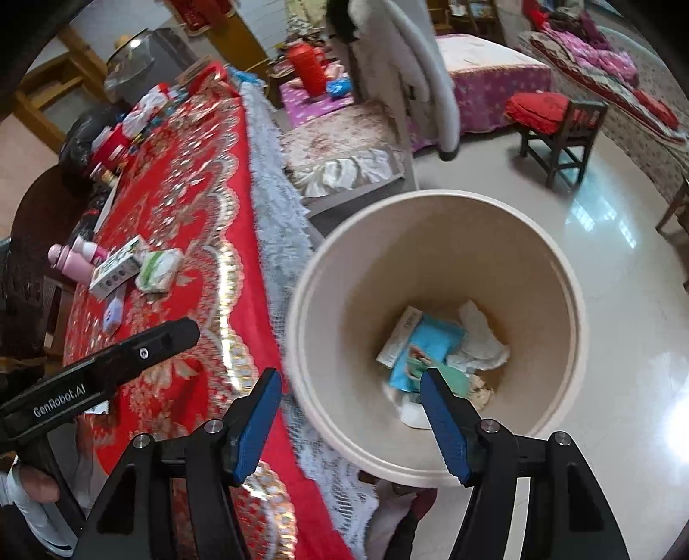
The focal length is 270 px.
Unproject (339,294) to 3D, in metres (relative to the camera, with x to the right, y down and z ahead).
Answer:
(-0.008, -0.013, 0.300)

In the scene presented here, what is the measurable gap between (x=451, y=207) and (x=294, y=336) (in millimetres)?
201

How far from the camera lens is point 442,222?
26.5cm

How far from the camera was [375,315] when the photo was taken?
38.5cm

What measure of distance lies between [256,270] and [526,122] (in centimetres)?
121.2

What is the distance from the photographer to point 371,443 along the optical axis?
212 mm

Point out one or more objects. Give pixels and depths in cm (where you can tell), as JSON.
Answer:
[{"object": "pale glossy tiled floor", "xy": [603, 258]}, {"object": "round cream plastic bin", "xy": [556, 275], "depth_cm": 18.2}, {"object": "light blue wrapper", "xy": [431, 345], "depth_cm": 38.7}]

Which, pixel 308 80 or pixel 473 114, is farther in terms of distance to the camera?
pixel 473 114

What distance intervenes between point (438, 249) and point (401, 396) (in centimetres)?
22.0

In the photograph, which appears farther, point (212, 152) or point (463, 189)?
point (463, 189)

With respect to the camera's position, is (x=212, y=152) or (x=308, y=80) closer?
(x=212, y=152)

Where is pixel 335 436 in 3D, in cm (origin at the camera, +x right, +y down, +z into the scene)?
(-0.9, 10.2, 19.1)

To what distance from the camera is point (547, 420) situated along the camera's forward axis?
5.57 inches

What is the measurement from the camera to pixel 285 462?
169 mm

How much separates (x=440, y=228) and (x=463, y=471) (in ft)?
0.856

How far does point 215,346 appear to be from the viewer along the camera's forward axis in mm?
204

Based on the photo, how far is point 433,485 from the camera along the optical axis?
15.2 cm

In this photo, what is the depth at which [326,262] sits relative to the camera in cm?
26.5
